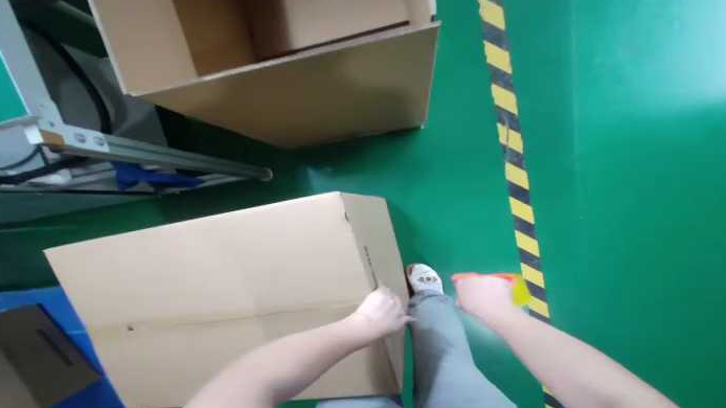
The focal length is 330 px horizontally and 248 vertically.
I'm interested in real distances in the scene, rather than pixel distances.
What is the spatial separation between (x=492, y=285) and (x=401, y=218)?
649 mm

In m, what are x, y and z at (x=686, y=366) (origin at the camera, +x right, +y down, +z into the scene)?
(0.977, 0.641, 0.905)

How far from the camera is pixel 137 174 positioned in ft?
2.529

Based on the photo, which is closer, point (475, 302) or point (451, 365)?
point (475, 302)

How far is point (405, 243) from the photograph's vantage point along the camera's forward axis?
1.124m

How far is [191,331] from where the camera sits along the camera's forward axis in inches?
22.20

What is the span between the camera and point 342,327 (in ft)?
1.221

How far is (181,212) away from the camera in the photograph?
4.389 ft

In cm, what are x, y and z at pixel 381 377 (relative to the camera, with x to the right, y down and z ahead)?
(3.3, 39.7, 51.1)

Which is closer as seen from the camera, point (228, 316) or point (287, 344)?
point (287, 344)

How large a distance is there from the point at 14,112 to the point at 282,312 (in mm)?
503

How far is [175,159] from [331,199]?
1.382 feet

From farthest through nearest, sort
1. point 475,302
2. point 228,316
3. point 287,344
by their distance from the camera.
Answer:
point 228,316 > point 475,302 > point 287,344

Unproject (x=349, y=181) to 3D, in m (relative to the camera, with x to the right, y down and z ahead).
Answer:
(-0.046, -0.094, 1.171)

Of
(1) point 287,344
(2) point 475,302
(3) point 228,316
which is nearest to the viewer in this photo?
(1) point 287,344

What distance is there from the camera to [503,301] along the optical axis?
0.445 m

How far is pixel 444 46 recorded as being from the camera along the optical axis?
3.430 feet

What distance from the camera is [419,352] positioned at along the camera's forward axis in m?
0.661

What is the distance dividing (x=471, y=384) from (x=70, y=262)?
796 mm

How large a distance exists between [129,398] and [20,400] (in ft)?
2.847

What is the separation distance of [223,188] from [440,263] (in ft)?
2.794

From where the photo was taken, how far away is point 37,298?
1.328 meters
